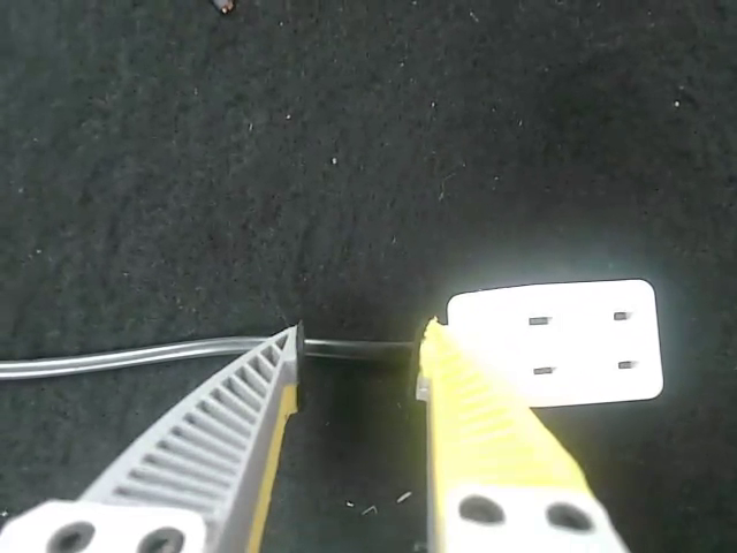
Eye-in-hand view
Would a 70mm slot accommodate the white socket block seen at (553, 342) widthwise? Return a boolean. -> true
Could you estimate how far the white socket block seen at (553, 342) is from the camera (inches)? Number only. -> 5.0
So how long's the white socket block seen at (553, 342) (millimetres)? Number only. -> 42
